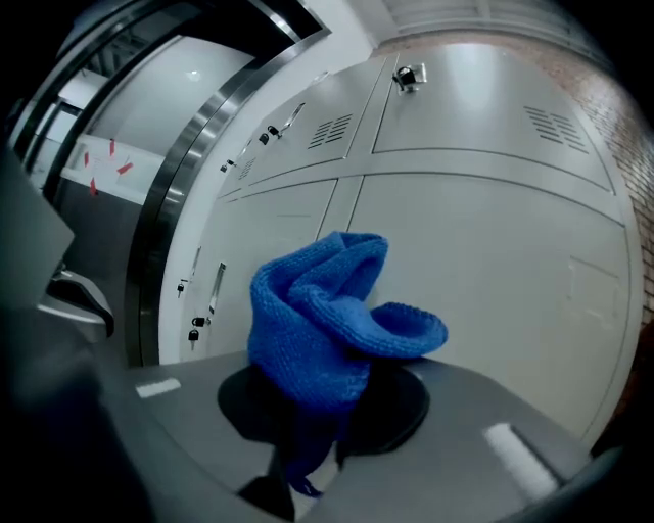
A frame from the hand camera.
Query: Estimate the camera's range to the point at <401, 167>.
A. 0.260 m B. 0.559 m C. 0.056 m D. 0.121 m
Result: D
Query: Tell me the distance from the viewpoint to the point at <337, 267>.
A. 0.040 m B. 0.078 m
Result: B
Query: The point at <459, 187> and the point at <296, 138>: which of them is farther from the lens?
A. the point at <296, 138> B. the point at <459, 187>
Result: A
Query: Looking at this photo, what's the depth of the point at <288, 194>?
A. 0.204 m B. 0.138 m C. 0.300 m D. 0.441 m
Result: A
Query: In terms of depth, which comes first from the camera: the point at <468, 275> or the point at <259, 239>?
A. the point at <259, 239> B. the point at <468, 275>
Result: B
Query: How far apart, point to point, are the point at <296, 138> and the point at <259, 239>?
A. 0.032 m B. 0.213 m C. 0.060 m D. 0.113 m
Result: B
